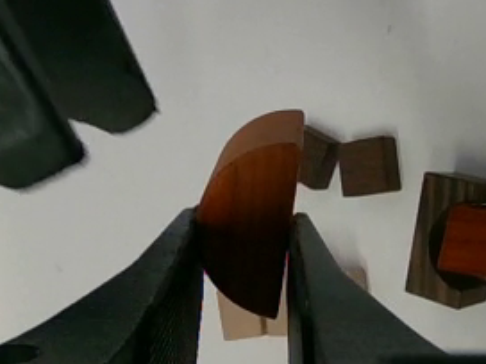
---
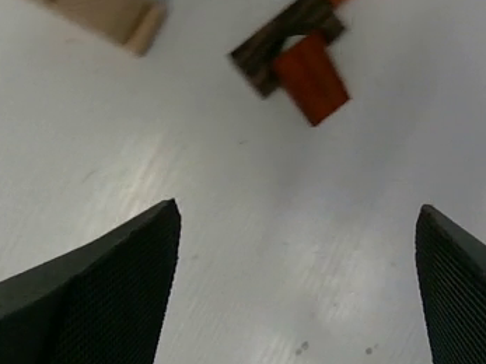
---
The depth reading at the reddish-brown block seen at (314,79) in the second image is twenty-nine centimetres.
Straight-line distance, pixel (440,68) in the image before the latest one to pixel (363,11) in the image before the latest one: six centimetres.
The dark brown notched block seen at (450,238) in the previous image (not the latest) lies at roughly thirty-one centimetres from the camera.
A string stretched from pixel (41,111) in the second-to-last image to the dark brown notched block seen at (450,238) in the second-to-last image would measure twenty-four centimetres.
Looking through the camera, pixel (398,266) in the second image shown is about thirty-two centimetres away.
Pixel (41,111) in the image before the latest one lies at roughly eleven centimetres from the camera.
